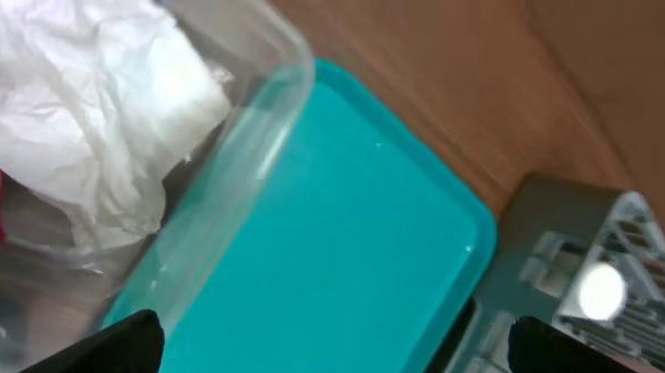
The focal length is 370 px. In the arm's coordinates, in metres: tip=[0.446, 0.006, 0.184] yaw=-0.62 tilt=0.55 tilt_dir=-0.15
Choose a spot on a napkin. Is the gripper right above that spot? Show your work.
Napkin: pixel (79, 101)
Where the gripper would land: (210, 199)
Gap right in the image: about -0.066 m
Gap up in the image: about 0.063 m
Image right, in the arm's axes = (cos(yaw), sin(yaw)) = (cos(-0.62), sin(-0.62)) = (0.814, -0.581)
Image up, in the arm's axes = (-sin(yaw), cos(yaw)) = (0.581, 0.814)
Move = gap right * image right + gap up * image up = -0.066 * (0.814, -0.581) + 0.063 * (0.581, 0.814) = (-0.017, 0.090) m
New position = tip + move = (0.446, 0.006) + (-0.017, 0.090) = (0.429, 0.096) m
Length of the move = sqrt((-0.017)^2 + 0.090^2) = 0.092 m
Lined up (within 0.02 m)? 0.092 >= 0.02, so no
